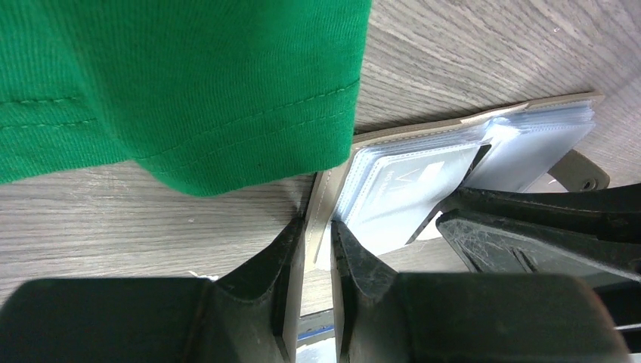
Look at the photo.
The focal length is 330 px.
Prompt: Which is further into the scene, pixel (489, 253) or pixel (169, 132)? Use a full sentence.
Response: Of pixel (489, 253) and pixel (169, 132), the one sitting further away is pixel (489, 253).

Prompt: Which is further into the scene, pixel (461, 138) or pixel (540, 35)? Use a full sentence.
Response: Of pixel (461, 138) and pixel (540, 35), the one sitting further away is pixel (461, 138).

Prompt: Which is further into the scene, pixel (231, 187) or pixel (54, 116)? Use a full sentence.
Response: Of pixel (231, 187) and pixel (54, 116), the one sitting further away is pixel (231, 187).

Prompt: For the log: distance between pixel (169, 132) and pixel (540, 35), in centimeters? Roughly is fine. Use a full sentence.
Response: A straight line from pixel (169, 132) to pixel (540, 35) would be 12 cm long.

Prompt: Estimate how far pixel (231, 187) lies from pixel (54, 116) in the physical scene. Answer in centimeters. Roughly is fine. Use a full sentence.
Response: The direct distance between pixel (54, 116) and pixel (231, 187) works out to 4 cm.

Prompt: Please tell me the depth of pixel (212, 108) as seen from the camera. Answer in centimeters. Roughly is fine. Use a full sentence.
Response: Looking through the camera, pixel (212, 108) is about 7 cm away.

